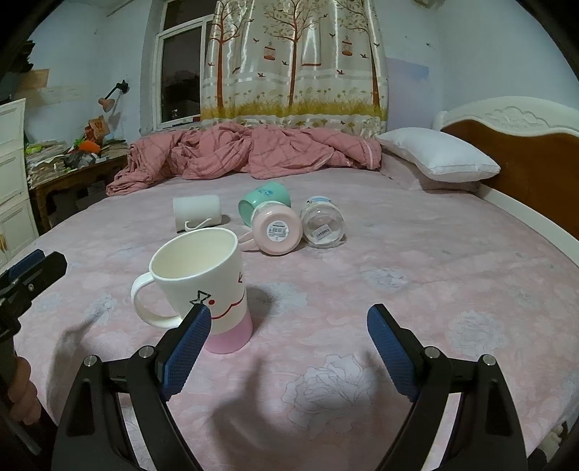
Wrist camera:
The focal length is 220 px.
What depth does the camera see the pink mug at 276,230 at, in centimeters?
~35.3 cm
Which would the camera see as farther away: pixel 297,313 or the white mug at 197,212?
the white mug at 197,212
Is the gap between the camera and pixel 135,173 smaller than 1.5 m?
yes
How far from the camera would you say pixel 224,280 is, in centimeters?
~15.9 cm
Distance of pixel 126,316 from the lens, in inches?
~8.4 in
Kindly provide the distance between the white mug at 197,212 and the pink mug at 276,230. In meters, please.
~0.219 m
